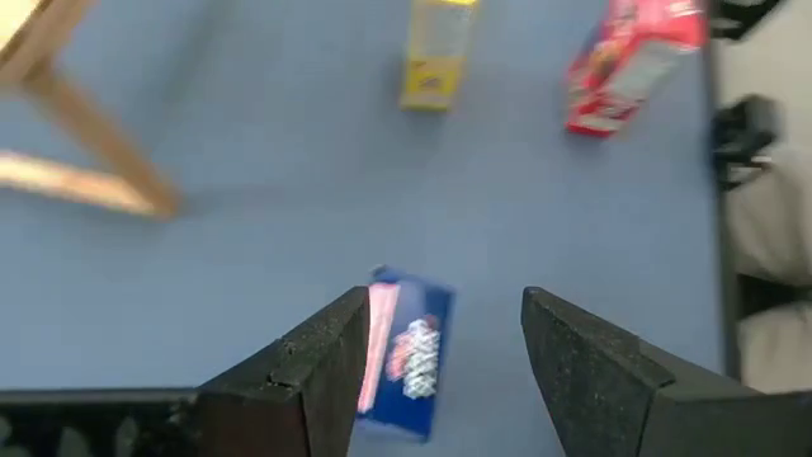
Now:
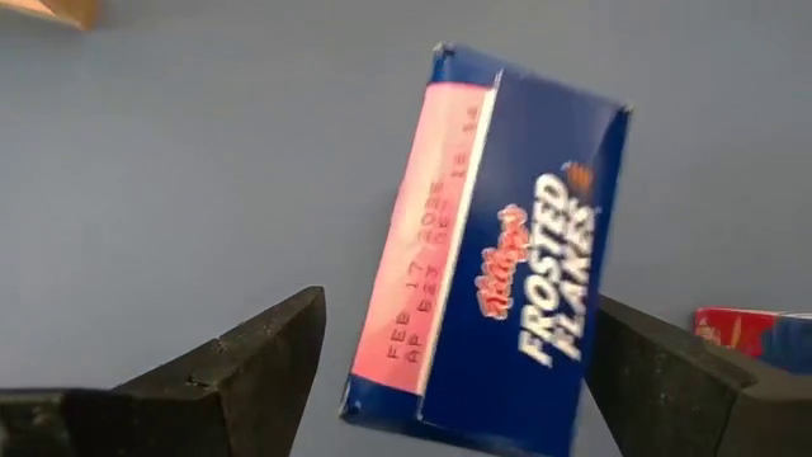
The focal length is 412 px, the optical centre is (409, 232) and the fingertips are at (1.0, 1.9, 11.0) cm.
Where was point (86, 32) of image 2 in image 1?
[167, 219]
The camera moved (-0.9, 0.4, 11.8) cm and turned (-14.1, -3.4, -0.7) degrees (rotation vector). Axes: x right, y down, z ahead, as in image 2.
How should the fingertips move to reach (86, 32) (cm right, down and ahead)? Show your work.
Match in image 1: (167, 219)
Lens distortion: small
With the camera's turn undone = (167, 219) rotated by (14.1, 3.4, 0.7) degrees = (191, 114)
Disparity in x = 191 - 86 = 105 px
Pixels from centre = 191 - 409 = -218 px
Depth = (focal length × move right - pixels from centre × move ahead) / disparity = (412 × (-0.9) - (-218) × 11.8) / 105 = (-370.8 - (-2572.4)) / 105 = 2201.6 / 105 = 21.0 cm
Right of the camera ≈ -16.7 cm
Down from the camera ≈ -10.3 cm
Offset = (right, down, depth) - fingertips = (-16.7, -10.3, 21.0) - (1.0, 1.9, 11.0) = (-17.7, -12.2, 10.0) cm
Between the fingers? no
